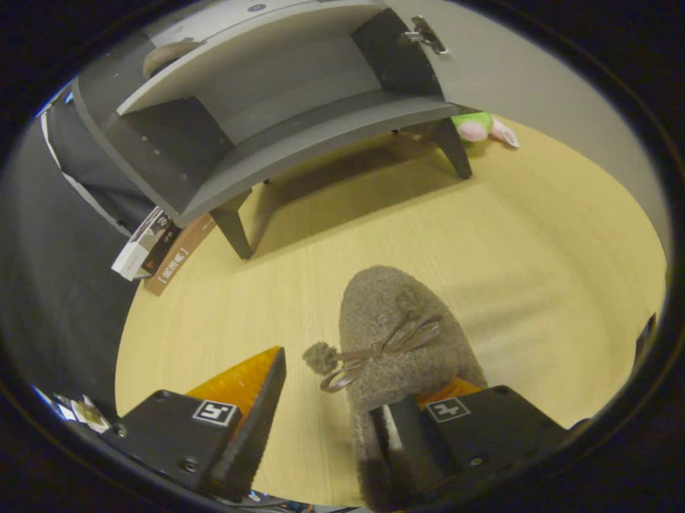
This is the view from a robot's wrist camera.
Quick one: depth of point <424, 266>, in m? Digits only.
0.220
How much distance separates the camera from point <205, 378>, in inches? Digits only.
8.3
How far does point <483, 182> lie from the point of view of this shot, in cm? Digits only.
26.4
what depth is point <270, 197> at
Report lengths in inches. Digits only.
18.0
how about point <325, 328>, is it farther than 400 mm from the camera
Nope.
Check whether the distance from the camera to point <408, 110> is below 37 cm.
Yep.
